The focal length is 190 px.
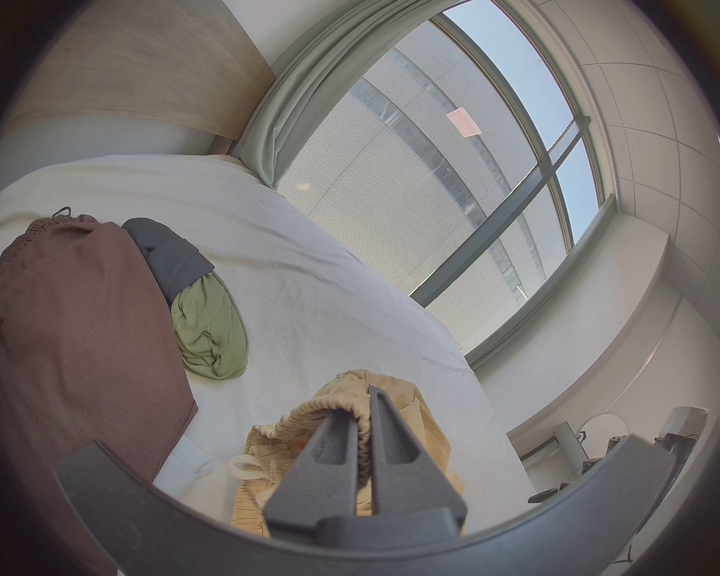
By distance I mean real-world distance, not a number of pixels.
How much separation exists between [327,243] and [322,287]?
40.4 cm

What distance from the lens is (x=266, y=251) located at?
1.483 feet

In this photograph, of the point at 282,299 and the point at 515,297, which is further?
the point at 515,297

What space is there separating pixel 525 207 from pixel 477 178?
0.449m

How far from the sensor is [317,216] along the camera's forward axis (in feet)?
3.790

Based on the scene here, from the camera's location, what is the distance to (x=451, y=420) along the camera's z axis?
0.479 m

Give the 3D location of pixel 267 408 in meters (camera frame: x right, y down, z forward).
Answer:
(-0.116, 0.152, 0.207)

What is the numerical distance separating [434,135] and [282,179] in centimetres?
97.2

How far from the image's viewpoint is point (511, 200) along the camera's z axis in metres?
1.179

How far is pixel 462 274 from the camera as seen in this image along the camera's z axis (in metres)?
1.392

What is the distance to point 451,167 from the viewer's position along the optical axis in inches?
42.90

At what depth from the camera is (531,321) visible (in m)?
1.507

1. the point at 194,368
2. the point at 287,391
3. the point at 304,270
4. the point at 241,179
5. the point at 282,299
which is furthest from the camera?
the point at 241,179

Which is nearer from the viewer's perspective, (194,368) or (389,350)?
(194,368)

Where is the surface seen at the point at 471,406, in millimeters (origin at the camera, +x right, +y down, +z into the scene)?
(478, 504, 672)

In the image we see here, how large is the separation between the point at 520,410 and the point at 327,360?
1969 millimetres

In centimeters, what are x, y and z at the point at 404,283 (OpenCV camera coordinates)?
(35.9, -3.8, 151.3)

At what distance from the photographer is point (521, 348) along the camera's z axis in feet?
4.921

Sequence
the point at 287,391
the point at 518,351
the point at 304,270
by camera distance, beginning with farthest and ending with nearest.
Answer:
the point at 518,351
the point at 304,270
the point at 287,391

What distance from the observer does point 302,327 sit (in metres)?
0.364

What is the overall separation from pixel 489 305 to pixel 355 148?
1.688m

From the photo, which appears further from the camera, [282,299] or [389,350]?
[389,350]

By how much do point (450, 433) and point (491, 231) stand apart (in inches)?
53.31
